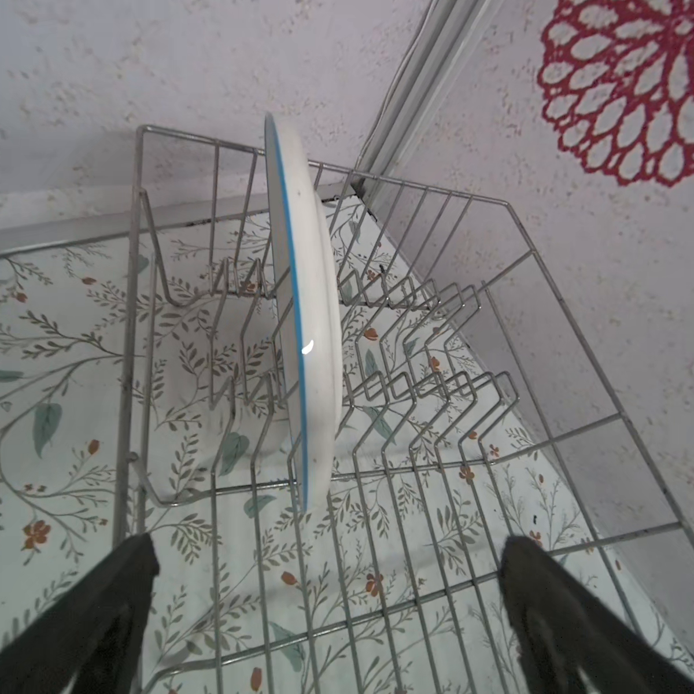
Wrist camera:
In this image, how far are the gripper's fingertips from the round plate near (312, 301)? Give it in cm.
It measures 7.5 cm.

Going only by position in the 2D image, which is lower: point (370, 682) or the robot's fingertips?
In the 2D image, point (370, 682) appears lower than the robot's fingertips.

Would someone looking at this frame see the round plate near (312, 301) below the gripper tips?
No.

